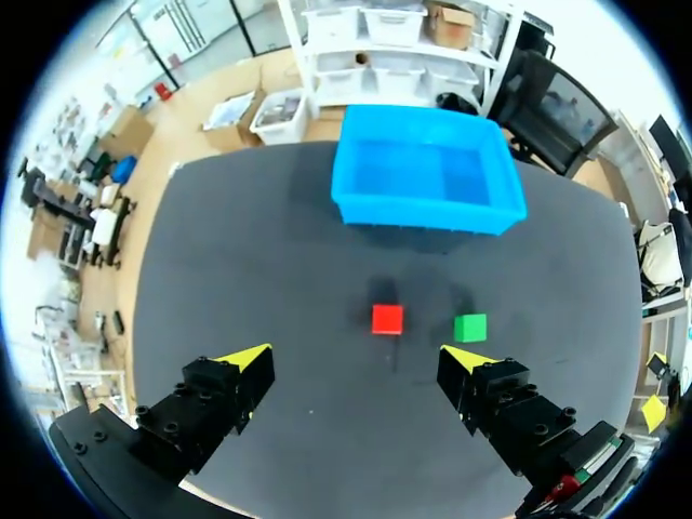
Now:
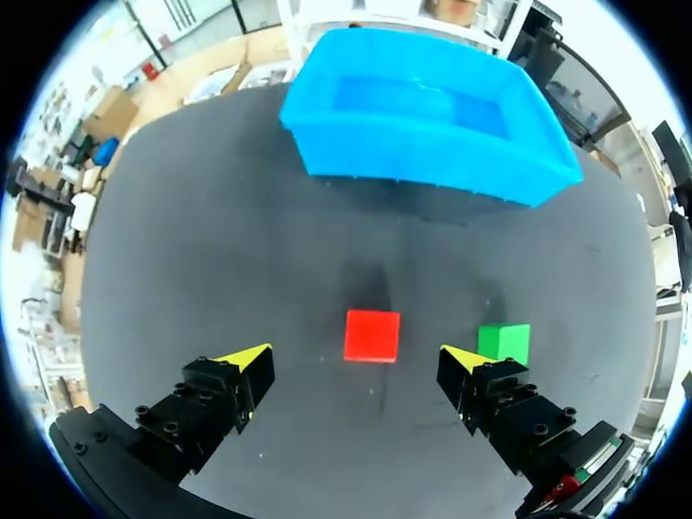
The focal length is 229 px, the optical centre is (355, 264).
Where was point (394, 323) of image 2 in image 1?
[399, 312]
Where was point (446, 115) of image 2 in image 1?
[436, 170]
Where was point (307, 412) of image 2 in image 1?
[347, 375]
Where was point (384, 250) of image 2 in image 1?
[394, 271]
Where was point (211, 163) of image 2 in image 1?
[270, 209]
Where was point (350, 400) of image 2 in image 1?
[375, 365]
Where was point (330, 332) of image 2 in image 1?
[362, 321]
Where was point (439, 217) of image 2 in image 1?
[428, 249]
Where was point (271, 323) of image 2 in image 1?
[325, 317]
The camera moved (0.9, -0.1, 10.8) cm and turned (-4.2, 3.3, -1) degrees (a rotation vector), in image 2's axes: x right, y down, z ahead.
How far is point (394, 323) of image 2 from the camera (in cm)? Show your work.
Match in image 1: (399, 312)
Lens distortion: small
Without the rotation = (399, 312) rotated by (4.2, -3.3, 1) degrees = (384, 295)
Disparity in y = 295 - 323 = -28 px
Pixels from centre = 295 - 264 = 31 px
Depth = (focal length * move down - pixels from centre * move ahead) / disparity = (229 * (-0.1) - 31 * 10.8) / (-28) = (-22.9 - 334.8) / (-28) = -357.7 / (-28) = 12.8 cm
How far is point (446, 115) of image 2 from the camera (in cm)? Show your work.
Match in image 1: (436, 170)
Lens distortion: too large to triangulate
Depth ~ 19.2 cm
